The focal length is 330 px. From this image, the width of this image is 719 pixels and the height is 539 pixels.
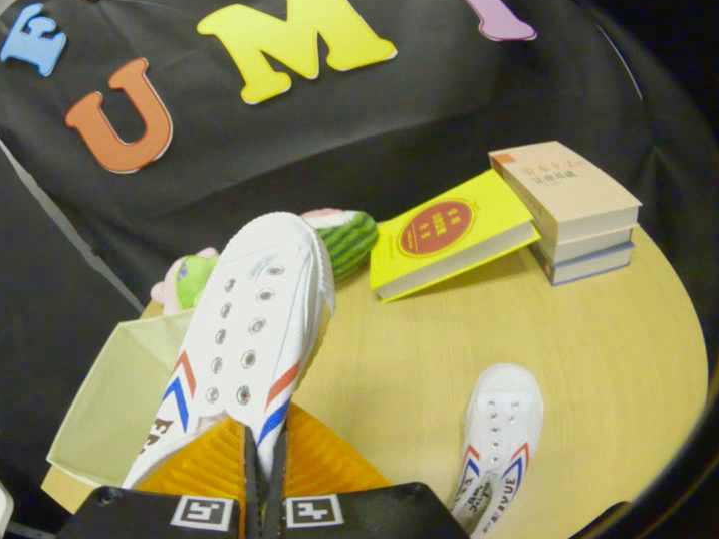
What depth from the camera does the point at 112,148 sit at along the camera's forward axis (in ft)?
2.189

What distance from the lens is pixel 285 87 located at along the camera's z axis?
2.040 ft

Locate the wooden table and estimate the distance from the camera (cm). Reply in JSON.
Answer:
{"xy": [515, 344], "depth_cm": 39.3}

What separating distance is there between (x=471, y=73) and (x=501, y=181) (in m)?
0.340

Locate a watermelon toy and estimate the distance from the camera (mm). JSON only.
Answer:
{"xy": [349, 239], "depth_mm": 547}

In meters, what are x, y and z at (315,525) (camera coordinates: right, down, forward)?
(-0.004, 0.066, 0.053)

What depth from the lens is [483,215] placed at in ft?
1.568

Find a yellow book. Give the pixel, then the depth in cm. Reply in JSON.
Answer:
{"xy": [450, 234], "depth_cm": 49.5}

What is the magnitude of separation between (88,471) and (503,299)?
2.122 ft

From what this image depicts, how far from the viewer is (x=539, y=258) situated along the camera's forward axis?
0.484 meters

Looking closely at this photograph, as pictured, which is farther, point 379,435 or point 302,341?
point 379,435

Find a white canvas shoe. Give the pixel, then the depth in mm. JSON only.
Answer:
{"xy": [249, 335], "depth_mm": 136}

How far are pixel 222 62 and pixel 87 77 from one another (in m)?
0.432

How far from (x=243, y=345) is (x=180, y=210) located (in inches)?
32.15

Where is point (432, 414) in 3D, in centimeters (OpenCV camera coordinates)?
(9.7, 18.8, 34.9)

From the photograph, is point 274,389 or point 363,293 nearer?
point 274,389

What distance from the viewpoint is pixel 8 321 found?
53.3cm

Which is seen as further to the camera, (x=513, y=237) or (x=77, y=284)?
(x=77, y=284)

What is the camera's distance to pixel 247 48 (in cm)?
55.5

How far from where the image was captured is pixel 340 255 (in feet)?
1.776

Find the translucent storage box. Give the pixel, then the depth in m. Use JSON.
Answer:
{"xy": [113, 394], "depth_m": 0.337}

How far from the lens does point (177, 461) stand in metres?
0.077
